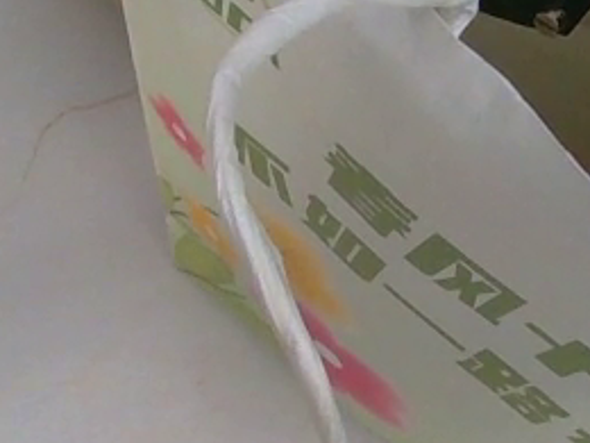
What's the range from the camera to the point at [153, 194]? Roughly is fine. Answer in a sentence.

I'd say 381mm.

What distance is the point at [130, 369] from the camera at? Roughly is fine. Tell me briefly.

Maybe 354mm.

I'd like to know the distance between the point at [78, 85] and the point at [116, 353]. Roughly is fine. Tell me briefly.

About 120mm, straight-line.

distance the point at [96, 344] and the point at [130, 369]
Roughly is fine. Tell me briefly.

About 17mm.

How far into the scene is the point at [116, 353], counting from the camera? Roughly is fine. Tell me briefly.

About 356mm.

